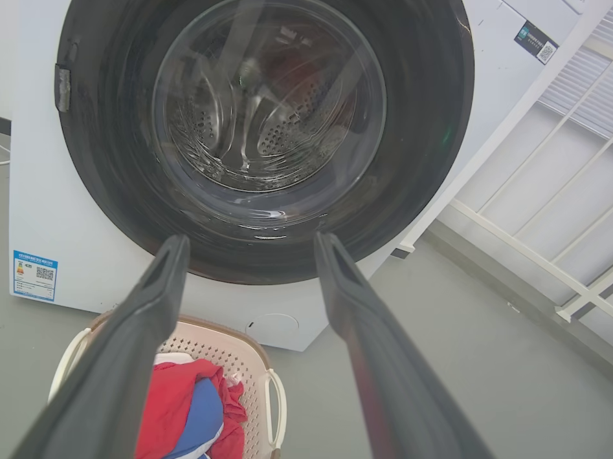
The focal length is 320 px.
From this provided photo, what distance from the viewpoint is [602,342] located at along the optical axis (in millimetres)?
1677

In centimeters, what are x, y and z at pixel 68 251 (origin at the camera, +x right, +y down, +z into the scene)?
(-38.0, 3.7, 46.2)

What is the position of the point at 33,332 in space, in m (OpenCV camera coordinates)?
(-0.478, 0.184, 0.497)

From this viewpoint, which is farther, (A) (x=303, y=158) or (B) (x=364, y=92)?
(A) (x=303, y=158)

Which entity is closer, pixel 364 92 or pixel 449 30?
pixel 449 30

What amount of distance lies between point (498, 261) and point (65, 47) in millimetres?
2112

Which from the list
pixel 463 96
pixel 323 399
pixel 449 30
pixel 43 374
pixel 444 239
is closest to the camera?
pixel 449 30

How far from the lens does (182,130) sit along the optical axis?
16.55 inches

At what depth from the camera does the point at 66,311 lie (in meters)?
0.550

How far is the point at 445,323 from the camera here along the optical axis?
4.015 feet

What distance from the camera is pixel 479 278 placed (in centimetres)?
174.6

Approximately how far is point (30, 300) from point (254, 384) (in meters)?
0.450

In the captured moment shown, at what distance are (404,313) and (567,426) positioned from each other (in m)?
0.610

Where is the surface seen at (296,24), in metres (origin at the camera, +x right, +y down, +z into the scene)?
(-0.011, -0.237, 0.358)

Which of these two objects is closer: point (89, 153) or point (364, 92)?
point (89, 153)

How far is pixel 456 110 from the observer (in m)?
0.397

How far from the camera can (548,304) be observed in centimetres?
174.6

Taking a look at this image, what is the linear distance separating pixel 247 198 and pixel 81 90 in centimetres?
27.0

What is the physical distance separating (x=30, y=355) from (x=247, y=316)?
0.379 m

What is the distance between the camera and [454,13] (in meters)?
0.325

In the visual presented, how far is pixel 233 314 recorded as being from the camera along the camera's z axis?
62.0 cm

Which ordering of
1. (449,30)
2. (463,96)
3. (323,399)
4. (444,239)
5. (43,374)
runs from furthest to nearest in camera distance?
(444,239), (323,399), (43,374), (463,96), (449,30)

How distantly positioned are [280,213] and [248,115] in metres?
0.162
